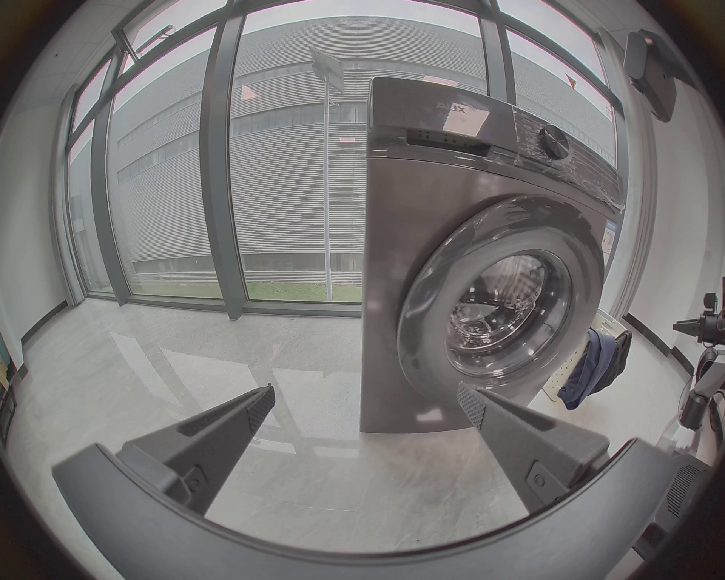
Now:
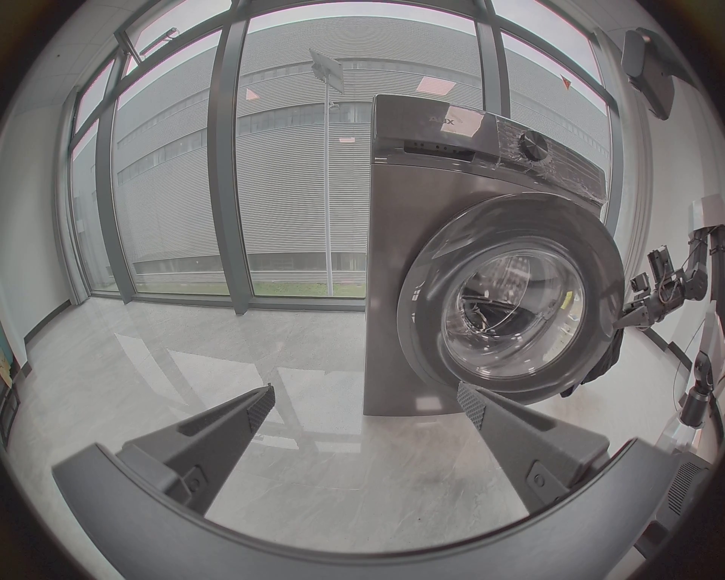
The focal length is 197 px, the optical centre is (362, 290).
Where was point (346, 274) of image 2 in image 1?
[346, 275]
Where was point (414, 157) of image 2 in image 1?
[418, 150]
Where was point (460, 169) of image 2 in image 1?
[473, 166]
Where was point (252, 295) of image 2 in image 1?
[246, 299]
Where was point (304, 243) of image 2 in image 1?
[301, 245]
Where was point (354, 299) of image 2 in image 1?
[351, 304]
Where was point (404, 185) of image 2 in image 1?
[407, 183]
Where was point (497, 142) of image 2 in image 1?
[515, 136]
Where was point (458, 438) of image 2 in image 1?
[460, 455]
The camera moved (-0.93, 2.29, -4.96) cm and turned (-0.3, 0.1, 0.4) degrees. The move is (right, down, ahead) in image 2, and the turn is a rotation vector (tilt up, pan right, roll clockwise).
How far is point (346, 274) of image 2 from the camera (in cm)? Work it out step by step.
Match in image 1: (346, 275)
Lens distortion: small
Corrected for the turn = (346, 275) rotated by (0.3, -0.1, -0.4) degrees = (346, 274)
Disparity in x = 346 - 346 = 0 px, too small to triangulate
Estimated depth ≈ 118.7 cm
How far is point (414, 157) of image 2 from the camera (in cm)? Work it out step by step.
Match in image 1: (418, 150)
Lens distortion: too large to triangulate
Estimated depth ≈ 27.1 cm
